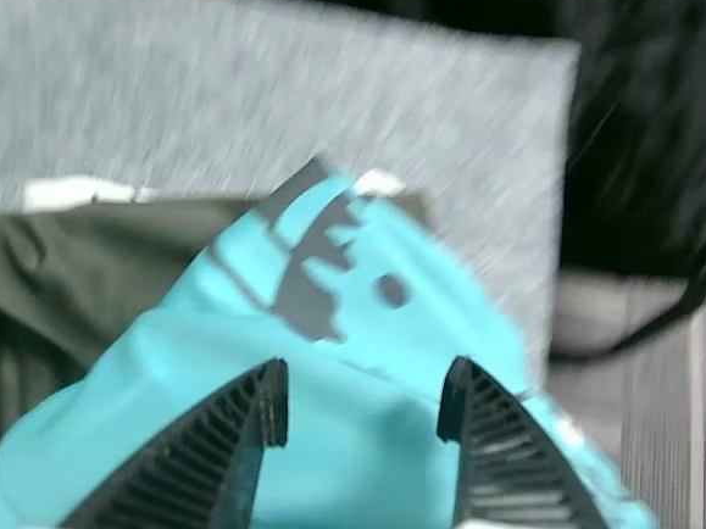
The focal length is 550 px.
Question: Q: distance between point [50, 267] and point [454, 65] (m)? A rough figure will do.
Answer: I get 0.22 m.

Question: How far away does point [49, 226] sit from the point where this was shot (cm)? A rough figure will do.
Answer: 20 cm or so.

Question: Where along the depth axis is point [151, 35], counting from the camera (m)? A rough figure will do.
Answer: It's about 0.29 m away.

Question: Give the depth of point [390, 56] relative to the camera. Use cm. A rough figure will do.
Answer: Its depth is about 30 cm.

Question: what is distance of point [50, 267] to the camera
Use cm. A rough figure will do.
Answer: It's about 19 cm away.

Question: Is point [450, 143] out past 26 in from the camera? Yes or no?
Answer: no

